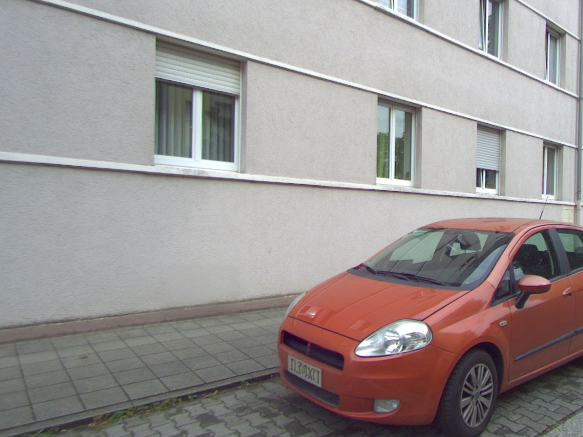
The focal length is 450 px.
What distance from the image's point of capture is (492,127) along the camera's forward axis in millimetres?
9930

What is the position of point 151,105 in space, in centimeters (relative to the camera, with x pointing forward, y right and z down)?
(625, -184, -145)

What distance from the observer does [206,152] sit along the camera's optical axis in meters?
6.62

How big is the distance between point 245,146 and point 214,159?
606mm

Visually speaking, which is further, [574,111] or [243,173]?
[574,111]

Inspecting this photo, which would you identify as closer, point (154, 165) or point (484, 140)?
point (154, 165)

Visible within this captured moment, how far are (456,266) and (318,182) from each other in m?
2.84

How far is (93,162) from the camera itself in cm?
524

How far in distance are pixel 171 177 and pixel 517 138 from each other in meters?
8.30

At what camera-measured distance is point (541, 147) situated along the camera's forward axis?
35.8 feet

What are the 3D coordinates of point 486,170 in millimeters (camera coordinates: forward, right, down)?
(9889, 4463, -1072)

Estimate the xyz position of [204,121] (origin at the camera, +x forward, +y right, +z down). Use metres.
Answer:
(6.62, -1.22, -1.34)

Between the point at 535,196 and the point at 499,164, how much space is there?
1.59 m

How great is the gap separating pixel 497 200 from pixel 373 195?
3.91 meters

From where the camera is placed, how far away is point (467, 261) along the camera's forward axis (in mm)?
4629

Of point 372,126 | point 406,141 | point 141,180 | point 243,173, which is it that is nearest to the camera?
point 141,180

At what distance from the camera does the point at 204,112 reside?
663 centimetres

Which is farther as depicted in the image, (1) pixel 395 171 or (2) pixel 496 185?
(2) pixel 496 185

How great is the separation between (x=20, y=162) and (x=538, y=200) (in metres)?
10.7

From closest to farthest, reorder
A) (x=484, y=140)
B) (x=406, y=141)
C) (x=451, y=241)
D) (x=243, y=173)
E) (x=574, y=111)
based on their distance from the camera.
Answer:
(x=451, y=241) < (x=243, y=173) < (x=406, y=141) < (x=484, y=140) < (x=574, y=111)

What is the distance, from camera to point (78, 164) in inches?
203

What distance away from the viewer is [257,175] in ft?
20.9

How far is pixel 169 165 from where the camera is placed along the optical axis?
592 cm
